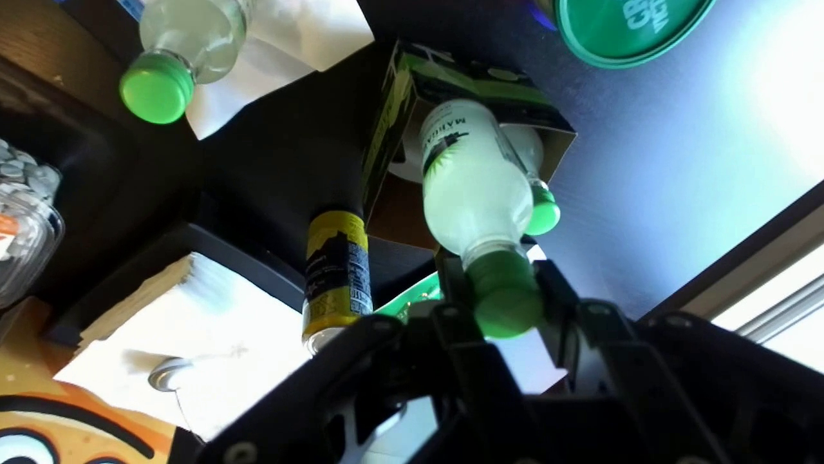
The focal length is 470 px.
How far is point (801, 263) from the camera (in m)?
0.90
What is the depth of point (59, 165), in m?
0.40
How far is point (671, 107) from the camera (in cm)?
43.6
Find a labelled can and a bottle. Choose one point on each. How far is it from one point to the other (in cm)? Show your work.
Labelled can: at (338, 292), depth ≈ 37.2 cm
Bottle: at (193, 29), depth ≈ 23.6 cm
Difference in the image plane ≈ 15.6 cm
Depth difference = 37.2 - 23.6 = 13.6 cm
Total distance = √(difference in the image plane² + depth difference²) = √(15.6² + 13.6²) = 20.7 cm
